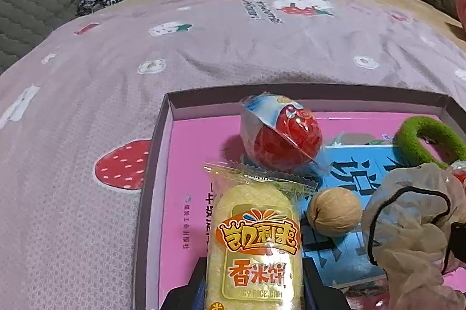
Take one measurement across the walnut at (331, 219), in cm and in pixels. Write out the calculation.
Actual size ≈ 3.1 cm
Opposite edges: (325, 236), (344, 188)
Apparent size = √((344 − 325)² + (236 − 188)²) = 52 px
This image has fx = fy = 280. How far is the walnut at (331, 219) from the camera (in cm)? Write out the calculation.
Distance = focal length × actual size / apparent size = 280 × 3.1 / 52 = 16.7 cm
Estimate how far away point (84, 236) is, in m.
0.17
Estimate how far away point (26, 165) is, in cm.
19.9
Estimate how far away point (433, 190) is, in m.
0.11
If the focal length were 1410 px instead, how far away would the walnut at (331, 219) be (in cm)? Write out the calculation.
Distance = focal length × actual size / apparent size = 1410 × 3.1 / 52 = 84.1 cm
